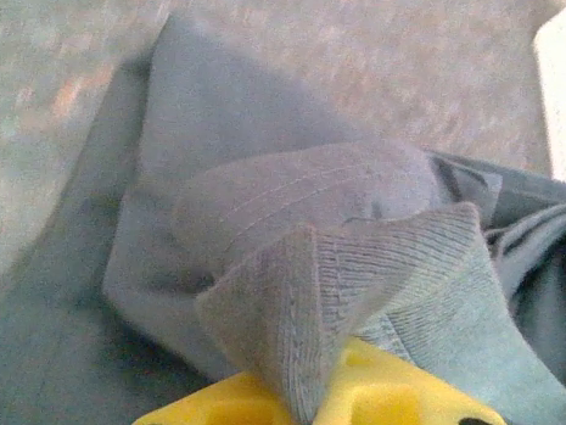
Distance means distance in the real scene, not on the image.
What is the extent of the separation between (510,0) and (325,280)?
1.858 feet

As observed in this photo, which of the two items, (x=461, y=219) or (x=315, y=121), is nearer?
(x=461, y=219)

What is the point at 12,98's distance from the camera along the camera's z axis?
20.1 cm

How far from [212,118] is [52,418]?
5.88 inches

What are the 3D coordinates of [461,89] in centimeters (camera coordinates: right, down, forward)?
(16.3, -11.2, 42.2)

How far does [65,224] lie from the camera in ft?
0.677

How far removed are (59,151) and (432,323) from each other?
17.7 centimetres

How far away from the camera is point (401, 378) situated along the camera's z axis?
76 millimetres

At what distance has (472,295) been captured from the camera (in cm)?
9.5

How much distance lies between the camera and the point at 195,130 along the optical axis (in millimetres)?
241

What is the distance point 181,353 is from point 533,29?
1.808 ft

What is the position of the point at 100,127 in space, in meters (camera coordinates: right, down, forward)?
(-0.083, -0.039, 0.221)

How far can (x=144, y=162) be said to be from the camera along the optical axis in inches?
8.84

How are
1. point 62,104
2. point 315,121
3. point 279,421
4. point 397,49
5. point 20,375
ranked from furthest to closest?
point 397,49, point 315,121, point 62,104, point 20,375, point 279,421

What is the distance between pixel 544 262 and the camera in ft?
0.660

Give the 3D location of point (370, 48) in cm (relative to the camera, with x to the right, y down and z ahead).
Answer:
(6.5, -12.3, 34.8)

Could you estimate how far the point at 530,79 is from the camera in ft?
1.686

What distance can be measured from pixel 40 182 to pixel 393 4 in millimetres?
300

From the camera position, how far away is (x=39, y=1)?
0.211 m

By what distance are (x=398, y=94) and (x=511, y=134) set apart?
178mm

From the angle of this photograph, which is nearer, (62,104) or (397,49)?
(62,104)

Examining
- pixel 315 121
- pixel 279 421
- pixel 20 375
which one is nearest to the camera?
pixel 279 421

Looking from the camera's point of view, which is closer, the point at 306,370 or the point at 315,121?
the point at 306,370
